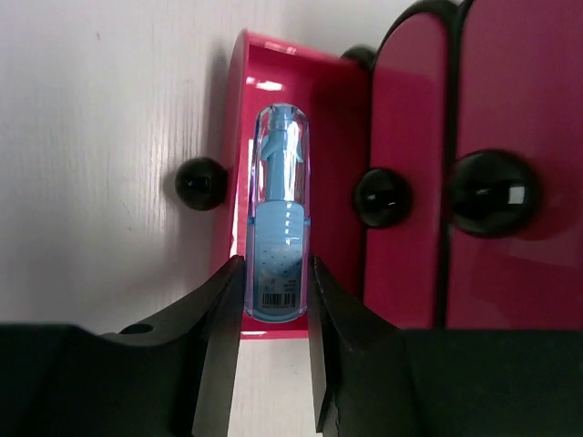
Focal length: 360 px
Give a pixel on the pulled-out pink-red bottom drawer, and its distance along the optical axis in mm. Write "none" for anything that's not in the picture.
=> x=232, y=182, 190 mm
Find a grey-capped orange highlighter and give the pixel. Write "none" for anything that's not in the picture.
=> none
How much farther than the point at x=46, y=247 is the point at x=308, y=38 from the camera? Roughly is fine. Reply in plain English.
=> Something like 62 mm.
Is there a light blue capsule in this image?
=> Yes.
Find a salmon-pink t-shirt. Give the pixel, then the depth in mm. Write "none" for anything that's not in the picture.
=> none
I'm checking: the point at x=257, y=341 further than 400 mm from the camera?
=> No.
